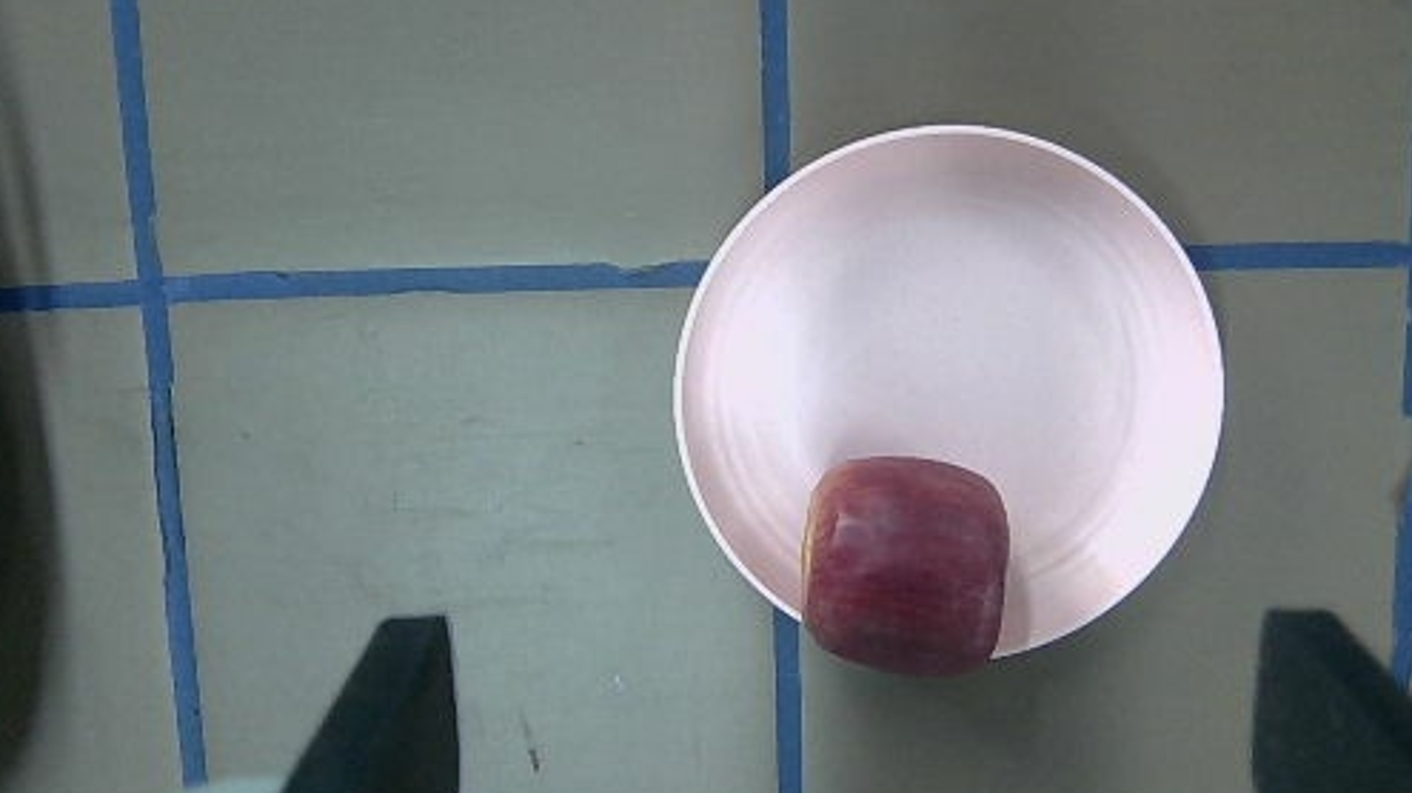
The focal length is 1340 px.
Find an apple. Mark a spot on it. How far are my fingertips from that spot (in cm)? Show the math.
Where the fingertips would meet: at (852, 649), depth ≈ 15.9 cm
Apple: at (905, 563), depth ≈ 43.8 cm
Forward = object depth - fingertip depth = 43.8 - 15.9 = 27.9 cm
Right of the fingertips ≈ 3.7 cm
Down from the fingertips ≈ 4.0 cm
Distance = √(forward² + right² + down²) = √(27.9² + 3.7² + 4.0²) = 28.4 cm
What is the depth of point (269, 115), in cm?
49.1
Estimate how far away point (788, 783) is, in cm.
52.8
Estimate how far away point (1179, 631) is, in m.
0.516
